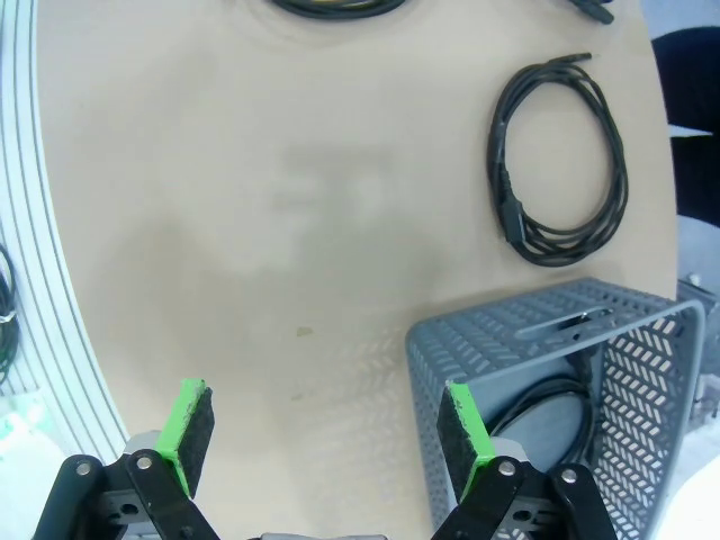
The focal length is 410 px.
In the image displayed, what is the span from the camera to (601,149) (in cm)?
28.1

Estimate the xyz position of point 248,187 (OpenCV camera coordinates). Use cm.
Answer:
(-7.0, -6.5, 26.8)

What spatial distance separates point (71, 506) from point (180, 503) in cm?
2.7

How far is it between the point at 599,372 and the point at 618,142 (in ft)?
0.678

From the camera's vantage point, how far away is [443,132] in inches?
11.24

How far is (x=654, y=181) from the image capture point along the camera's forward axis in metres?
0.278

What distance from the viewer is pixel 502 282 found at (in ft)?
1.017

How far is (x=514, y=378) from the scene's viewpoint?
0.322 meters

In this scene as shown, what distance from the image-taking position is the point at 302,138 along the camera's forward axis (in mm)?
265

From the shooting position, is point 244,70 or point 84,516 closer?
point 84,516

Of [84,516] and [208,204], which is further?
[208,204]

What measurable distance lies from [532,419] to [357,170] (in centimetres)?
25.8

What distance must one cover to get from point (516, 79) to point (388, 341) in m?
0.226

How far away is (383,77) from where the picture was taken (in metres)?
0.265

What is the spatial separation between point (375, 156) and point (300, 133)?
0.178 ft

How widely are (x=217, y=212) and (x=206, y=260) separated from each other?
35 mm

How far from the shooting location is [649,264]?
291 millimetres

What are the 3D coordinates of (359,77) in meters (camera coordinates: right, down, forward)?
(0.006, -0.143, 0.261)

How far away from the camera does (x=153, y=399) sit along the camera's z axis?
0.298 meters

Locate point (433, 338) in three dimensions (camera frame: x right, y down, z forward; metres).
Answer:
(0.055, 0.037, 0.268)

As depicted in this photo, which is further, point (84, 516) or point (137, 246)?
point (137, 246)
